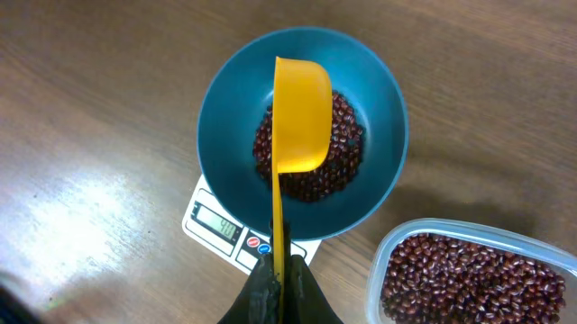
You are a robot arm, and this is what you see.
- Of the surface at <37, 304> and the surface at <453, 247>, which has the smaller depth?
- the surface at <453, 247>
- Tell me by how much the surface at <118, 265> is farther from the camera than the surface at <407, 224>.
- 15.2 centimetres
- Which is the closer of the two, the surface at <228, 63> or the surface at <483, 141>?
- the surface at <228, 63>
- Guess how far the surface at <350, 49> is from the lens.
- 23.1 centimetres
